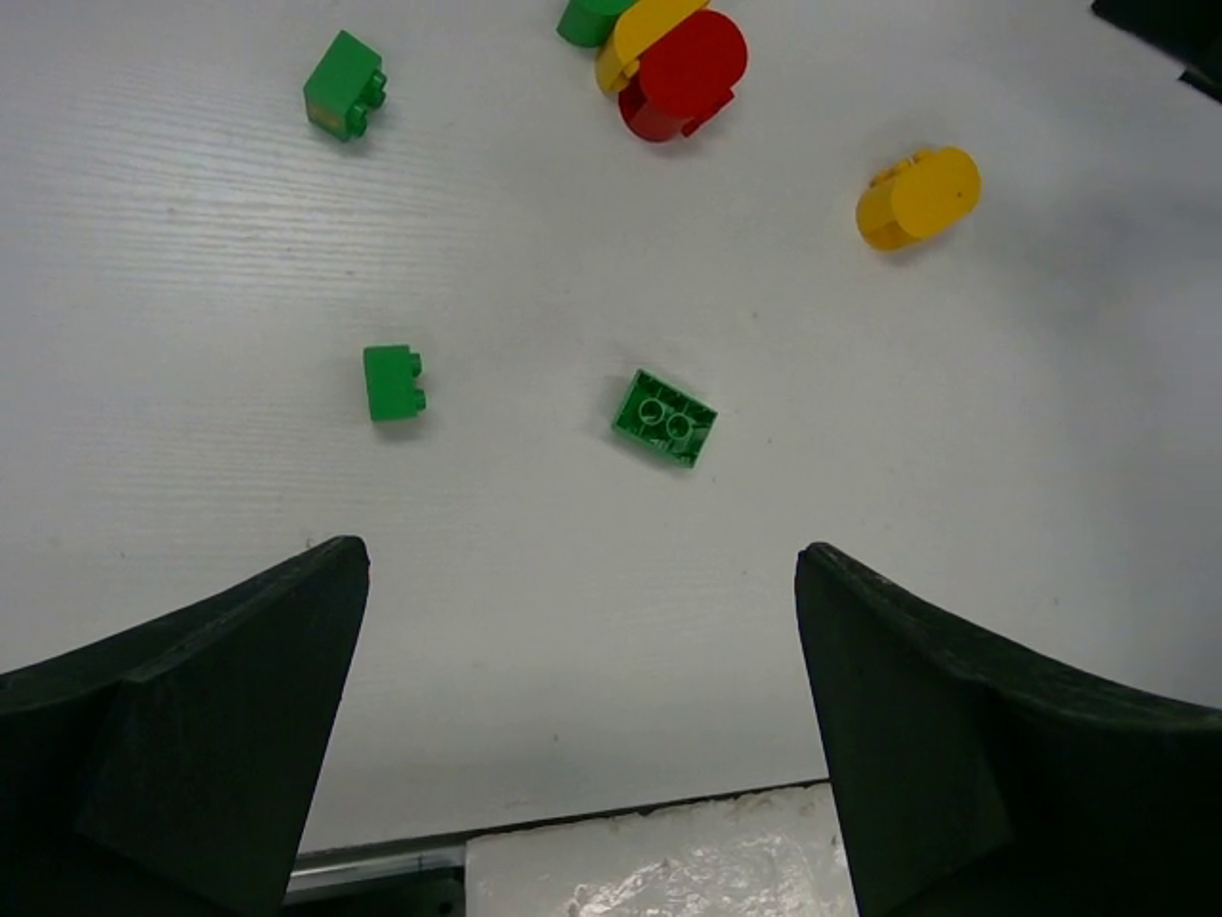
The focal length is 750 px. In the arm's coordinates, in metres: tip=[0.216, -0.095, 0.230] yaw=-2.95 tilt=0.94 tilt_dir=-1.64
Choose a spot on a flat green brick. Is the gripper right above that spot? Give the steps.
Flat green brick: pixel (665, 417)
Where the gripper would land: (442, 509)
Error right in the picture ≈ 0.107 m
Error up in the picture ≈ 0.047 m
Picture right, in the arm's axes = (cos(yaw), sin(yaw)) = (cos(-2.95), sin(-2.95)) = (-0.982, -0.190)
Picture up, in the arm's axes = (-sin(yaw), cos(yaw)) = (0.190, -0.982)
Move = error right · picture right + error up · picture up = 0.107 · (-0.982, -0.190) + 0.047 · (0.190, -0.982) = (-0.096, -0.066) m
Goal = tip + move = (0.216, -0.095) + (-0.096, -0.066) = (0.120, -0.161) m
Distance to move = √((-0.096)² + (-0.066)²) = 0.116 m
Lined up (within 0.02 m)? 0.116 ≥ 0.02, so no
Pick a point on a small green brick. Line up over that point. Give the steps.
Small green brick: pixel (394, 383)
Where the gripper would land: (442, 509)
Error right in the picture ≈ -0.025 m
Error up in the picture ≈ 0.056 m
Picture right, in the arm's axes = (cos(yaw), sin(yaw)) = (cos(-2.95), sin(-2.95)) = (-0.982, -0.190)
Picture up, in the arm's axes = (-sin(yaw), cos(yaw)) = (0.190, -0.982)
Move = error right · picture right + error up · picture up = -0.025 · (-0.982, -0.190) + 0.056 · (0.190, -0.982) = (0.035, -0.050) m
Goal = tip + move = (0.216, -0.095) + (0.035, -0.050) = (0.251, -0.145) m
Distance to move = √(0.035² + (-0.050)²) = 0.061 m
Lined up to begin with (within 0.02 m)? 0.061 ≥ 0.02, so no
